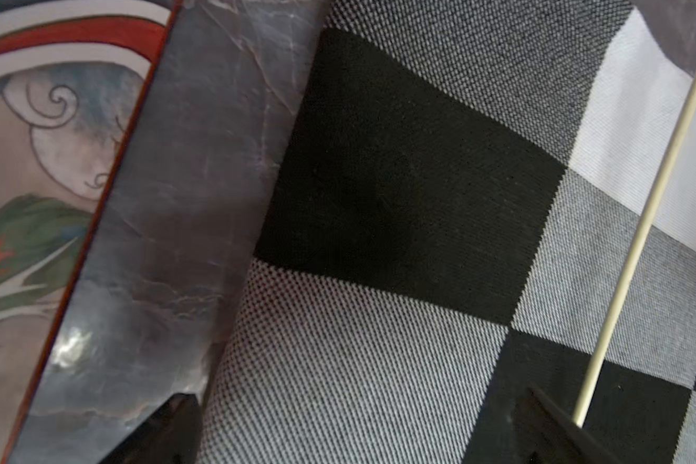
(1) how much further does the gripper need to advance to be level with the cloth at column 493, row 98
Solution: Something like 88 millimeters.
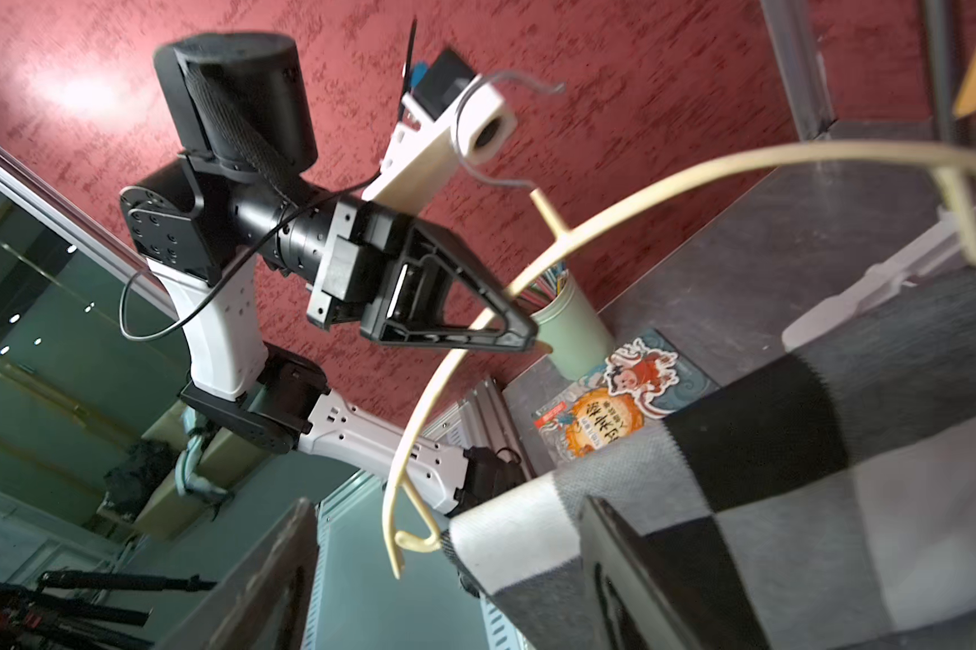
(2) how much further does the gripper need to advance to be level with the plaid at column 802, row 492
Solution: Something like 58 millimeters.
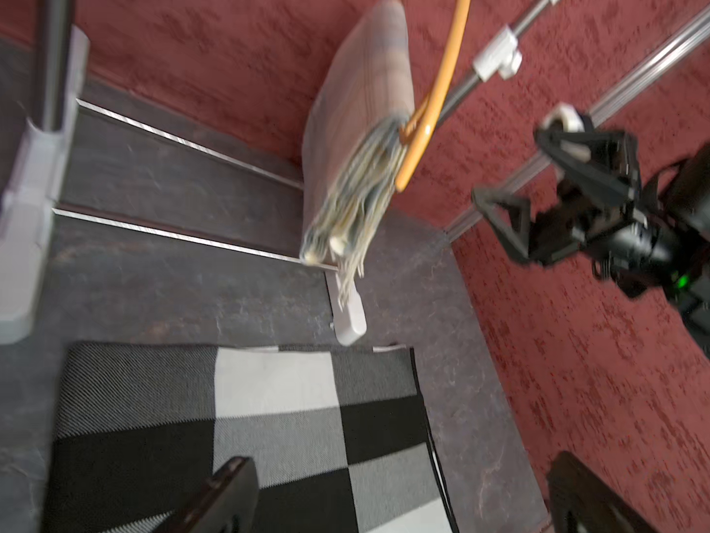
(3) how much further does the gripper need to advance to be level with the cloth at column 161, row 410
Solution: Something like 181 millimeters.
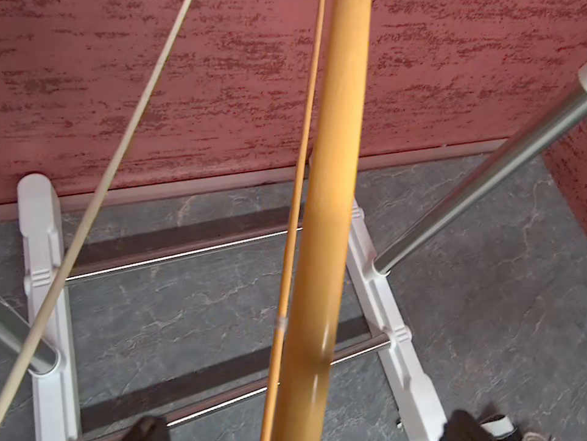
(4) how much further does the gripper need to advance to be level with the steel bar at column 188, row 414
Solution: Something like 221 millimeters.
